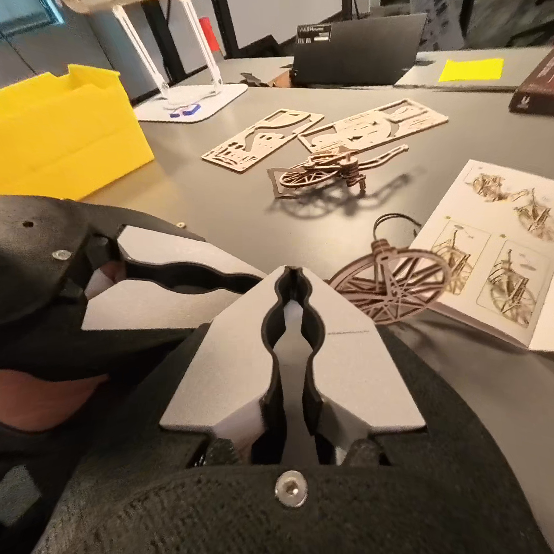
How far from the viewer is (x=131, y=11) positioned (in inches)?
90.66

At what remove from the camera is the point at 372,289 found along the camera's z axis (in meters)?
0.144

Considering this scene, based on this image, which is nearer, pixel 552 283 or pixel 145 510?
pixel 145 510

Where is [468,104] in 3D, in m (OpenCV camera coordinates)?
(0.246, -0.216, 0.352)

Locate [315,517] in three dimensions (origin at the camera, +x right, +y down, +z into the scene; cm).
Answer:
(0.7, 4.1, 4.3)

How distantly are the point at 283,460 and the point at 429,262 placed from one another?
13.6 centimetres

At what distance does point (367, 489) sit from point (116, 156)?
47.1 centimetres

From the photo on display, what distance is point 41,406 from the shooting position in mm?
139

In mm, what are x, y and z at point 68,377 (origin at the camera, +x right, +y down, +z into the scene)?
(-76, 38, 105)

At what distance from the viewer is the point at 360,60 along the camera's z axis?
531mm

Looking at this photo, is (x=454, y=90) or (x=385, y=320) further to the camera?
(x=454, y=90)

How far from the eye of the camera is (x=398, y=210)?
0.249m

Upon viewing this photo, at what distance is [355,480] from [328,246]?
0.203 meters

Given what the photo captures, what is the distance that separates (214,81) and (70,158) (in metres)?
0.322

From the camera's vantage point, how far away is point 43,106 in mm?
333

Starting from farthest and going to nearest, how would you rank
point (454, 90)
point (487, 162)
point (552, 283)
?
point (454, 90) > point (487, 162) > point (552, 283)

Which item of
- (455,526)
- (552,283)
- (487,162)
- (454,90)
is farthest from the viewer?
(454,90)

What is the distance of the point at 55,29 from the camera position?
222.6 cm

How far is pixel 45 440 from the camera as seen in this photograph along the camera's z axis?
15.6 cm

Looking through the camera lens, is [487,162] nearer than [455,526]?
No

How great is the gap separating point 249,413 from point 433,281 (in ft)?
0.411

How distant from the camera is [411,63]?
18.92 inches

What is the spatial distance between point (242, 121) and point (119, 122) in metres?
0.177
